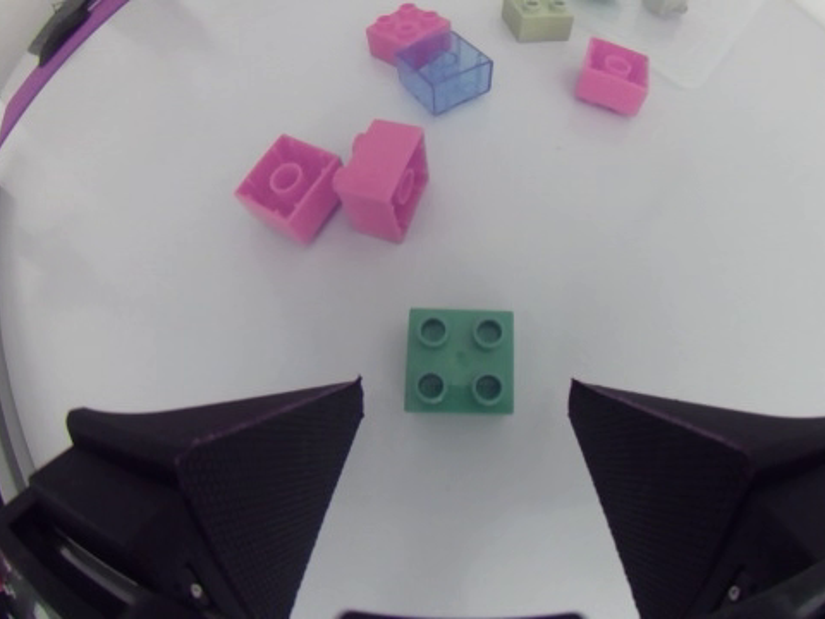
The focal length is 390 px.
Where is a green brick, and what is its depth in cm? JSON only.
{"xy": [463, 358], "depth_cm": 11.2}
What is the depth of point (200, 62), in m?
0.19
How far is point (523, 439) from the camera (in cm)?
12.2
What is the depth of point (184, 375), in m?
0.12
